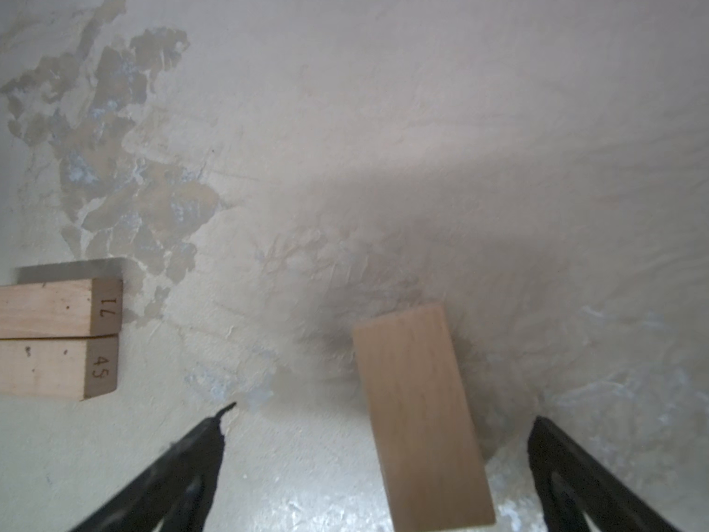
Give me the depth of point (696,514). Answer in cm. 9.3 centimeters from the camera.
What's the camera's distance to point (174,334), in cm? I'd say 15.6 centimeters.
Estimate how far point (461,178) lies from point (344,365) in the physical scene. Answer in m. 0.086 meters
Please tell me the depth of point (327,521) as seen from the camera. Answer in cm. It's roughly 12.8 centimeters from the lens.
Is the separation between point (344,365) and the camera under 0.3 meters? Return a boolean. true
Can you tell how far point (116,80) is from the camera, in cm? I'd estimate 18.0 centimeters.
